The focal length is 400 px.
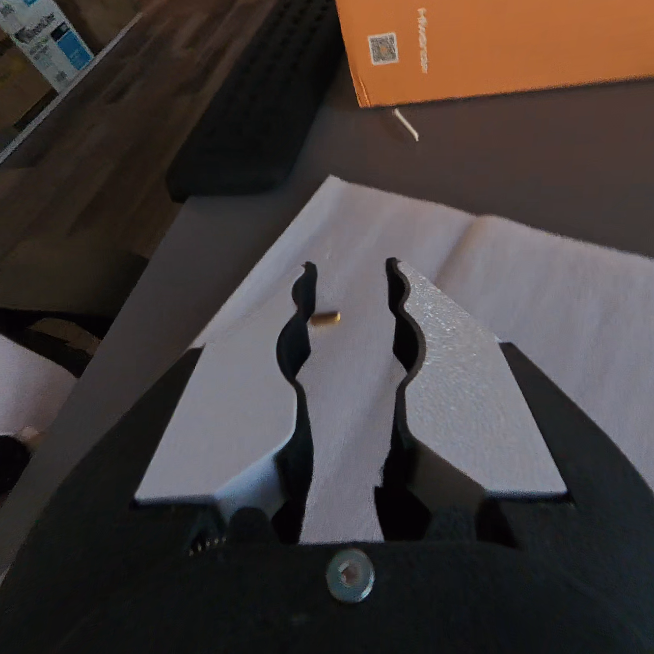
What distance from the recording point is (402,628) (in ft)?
0.157

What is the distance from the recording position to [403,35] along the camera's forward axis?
25.3 cm

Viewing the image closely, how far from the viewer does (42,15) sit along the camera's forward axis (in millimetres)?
2178

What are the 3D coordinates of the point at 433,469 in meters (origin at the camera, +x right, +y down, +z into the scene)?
(0.019, 0.024, 0.069)

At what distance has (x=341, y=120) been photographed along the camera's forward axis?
312 mm

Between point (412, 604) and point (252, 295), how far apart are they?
0.669 feet

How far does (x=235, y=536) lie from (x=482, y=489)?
0.127 ft

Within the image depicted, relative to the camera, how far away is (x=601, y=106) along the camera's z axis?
248mm

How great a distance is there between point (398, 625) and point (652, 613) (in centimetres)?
3.3

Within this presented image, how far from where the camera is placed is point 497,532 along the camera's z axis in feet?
0.204

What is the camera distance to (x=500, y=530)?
0.061 meters

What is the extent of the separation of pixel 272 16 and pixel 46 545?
1.590 feet

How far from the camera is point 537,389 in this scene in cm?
8.0

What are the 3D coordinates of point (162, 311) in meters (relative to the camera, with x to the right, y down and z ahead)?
(-0.101, -0.012, 0.257)

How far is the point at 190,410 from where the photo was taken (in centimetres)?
8.2

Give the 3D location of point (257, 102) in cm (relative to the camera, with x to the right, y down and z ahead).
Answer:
(-5.5, -18.6, 31.6)
